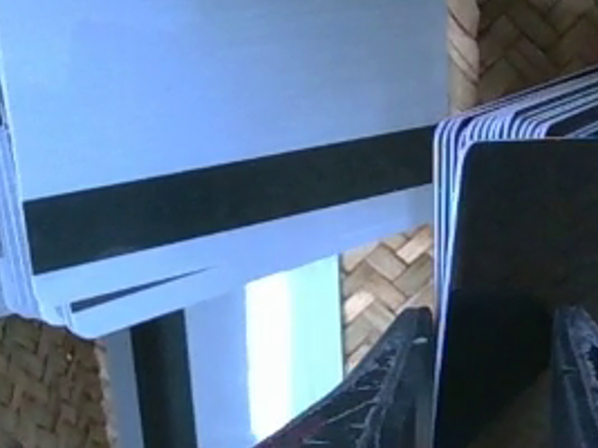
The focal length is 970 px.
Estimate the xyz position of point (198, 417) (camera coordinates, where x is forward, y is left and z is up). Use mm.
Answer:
(240, 22, -45)

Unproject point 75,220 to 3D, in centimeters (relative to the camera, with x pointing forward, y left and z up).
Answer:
(17.3, 3.6, 0.1)

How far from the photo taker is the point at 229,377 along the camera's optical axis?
0.235m

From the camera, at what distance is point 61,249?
17.3 centimetres

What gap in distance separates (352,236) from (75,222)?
0.054 meters

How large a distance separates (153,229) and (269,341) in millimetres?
61

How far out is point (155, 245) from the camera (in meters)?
0.181

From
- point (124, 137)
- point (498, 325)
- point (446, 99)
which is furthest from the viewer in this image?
point (446, 99)

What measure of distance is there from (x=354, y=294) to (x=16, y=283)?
7.7 cm

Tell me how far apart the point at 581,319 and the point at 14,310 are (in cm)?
9.9

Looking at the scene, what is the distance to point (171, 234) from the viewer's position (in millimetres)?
182

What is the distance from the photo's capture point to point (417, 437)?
0.118 metres

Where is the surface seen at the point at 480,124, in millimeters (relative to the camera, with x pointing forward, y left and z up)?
(135, -26, 14)

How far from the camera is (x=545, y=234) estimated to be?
13.3cm

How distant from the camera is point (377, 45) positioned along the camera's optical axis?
0.624 feet

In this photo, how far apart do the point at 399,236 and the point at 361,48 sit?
49mm

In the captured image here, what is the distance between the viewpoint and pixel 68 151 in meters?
0.169

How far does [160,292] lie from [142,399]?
0.210 feet

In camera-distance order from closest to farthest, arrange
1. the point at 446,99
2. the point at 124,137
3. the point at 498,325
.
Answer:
the point at 498,325 → the point at 124,137 → the point at 446,99

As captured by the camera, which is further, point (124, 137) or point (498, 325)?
point (124, 137)

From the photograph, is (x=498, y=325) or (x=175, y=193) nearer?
(x=498, y=325)

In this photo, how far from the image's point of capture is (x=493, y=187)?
0.128 m
